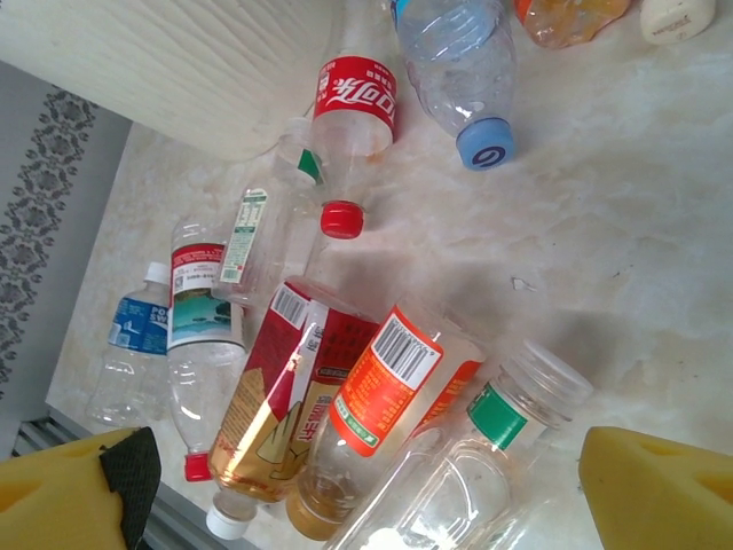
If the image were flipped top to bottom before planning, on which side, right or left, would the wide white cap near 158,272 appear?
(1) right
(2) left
2
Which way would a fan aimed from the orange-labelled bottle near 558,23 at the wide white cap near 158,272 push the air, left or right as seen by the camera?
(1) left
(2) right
1
